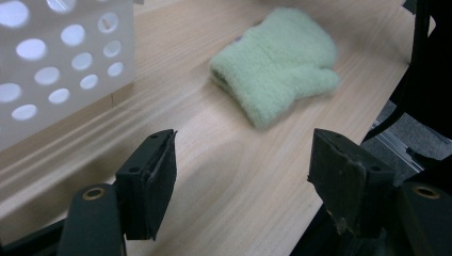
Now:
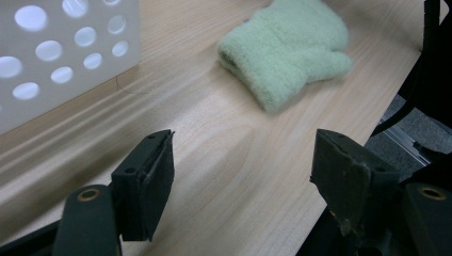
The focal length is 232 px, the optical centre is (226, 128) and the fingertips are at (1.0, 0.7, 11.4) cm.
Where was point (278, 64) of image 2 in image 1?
[267, 82]
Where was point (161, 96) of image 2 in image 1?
[154, 113]
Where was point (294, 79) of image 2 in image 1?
[283, 97]
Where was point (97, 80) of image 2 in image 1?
[93, 98]
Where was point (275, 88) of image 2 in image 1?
[264, 105]
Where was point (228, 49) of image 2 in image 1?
[220, 68]
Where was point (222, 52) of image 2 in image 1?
[214, 70]
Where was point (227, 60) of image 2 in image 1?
[219, 78]
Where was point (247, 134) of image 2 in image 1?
[237, 150]
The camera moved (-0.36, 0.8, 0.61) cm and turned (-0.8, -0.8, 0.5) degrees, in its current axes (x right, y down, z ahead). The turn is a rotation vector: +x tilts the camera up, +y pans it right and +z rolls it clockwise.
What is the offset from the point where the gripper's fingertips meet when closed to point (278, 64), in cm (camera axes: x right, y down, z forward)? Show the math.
Same point in image 1: (267, 82)
Lens distortion: small
Corrected for the turn = (267, 82) rotated by (0.8, 0.8, -0.5) degrees = (270, 78)
Shift in y = 78 - 64 = 14 px
Pixels from centre = 78 - 128 = -50 px
Depth = (focal length * move down - pixels from centre * move ahead) / shift = (232 * 0.8 - (-50) * 0.61) / 14 = (185.6 - (-30.5)) / 14 = 216.1 / 14 = 15.4 cm
Right of the camera = (x - centre x) * depth / focal length = (278 - 226) * 15.4 / 232 = 3.5 cm
Down from the camera = (y - centre y) * depth / focal length = (64 - 128) * 15.4 / 232 = -4.2 cm
Offset = (right, down, depth) - fingertips = (3.5, -4.2, 15.4) - (1.0, 0.7, 11.4) = (2.5, -4.9, 4.0) cm
Would closing now pinch that exact spot? no
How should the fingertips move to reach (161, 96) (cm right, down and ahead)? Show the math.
Same point in image 1: (154, 113)
Lens distortion: small
Corrected for the turn = (154, 113) rotated by (0.8, 0.8, -0.5) degrees = (157, 110)
Shift in y = 110 - 96 = 14 px
Pixels from centre = 110 - 128 = -18 px
Depth = (focal length * move down - pixels from centre * move ahead) / shift = (232 * 0.8 - (-18) * 0.61) / 14 = (185.6 - (-10.98)) / 14 = 196.58 / 14 = 14.0 cm
Right of the camera = (x - centre x) * depth / focal length = (161 - 226) * 14.0 / 232 = -3.9 cm
Down from the camera = (y - centre y) * depth / focal length = (96 - 128) * 14.0 / 232 = -1.9 cm
Offset = (right, down, depth) - fingertips = (-3.9, -1.9, 14.0) - (1.0, 0.7, 11.4) = (-4.9, -2.6, 2.6) cm
Would closing now pinch that exact spot? no
